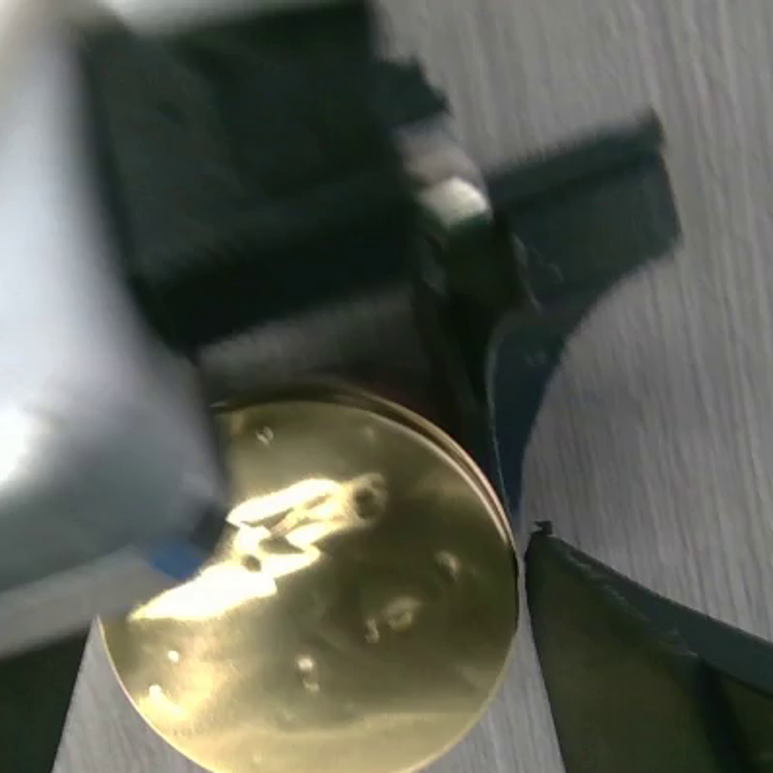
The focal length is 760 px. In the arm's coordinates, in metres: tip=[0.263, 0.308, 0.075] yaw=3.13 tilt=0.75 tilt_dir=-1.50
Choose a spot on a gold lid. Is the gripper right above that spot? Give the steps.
Gold lid: at (332, 649)
Where the gripper would land: (306, 555)
Gap right in the picture ≈ 0.005 m
Gap up in the picture ≈ -0.016 m
Picture right, in the arm's axes = (cos(yaw), sin(yaw)) = (cos(3.13), sin(3.13)) = (-1.000, 0.012)
Picture up, in the arm's axes = (-sin(yaw), cos(yaw)) = (-0.012, -1.000)
Move = gap right * picture right + gap up * picture up = 0.005 * (-1.000, 0.012) + (-0.016) * (-0.012, -1.000) = (-0.005, 0.016) m
Goal = tip + move = (0.263, 0.308) + (-0.005, 0.016) = (0.258, 0.324) m
Distance to move = sqrt((-0.005)^2 + 0.016^2) = 0.017 m
Lined up (within 0.02 m)? 0.017 < 0.02, so yes
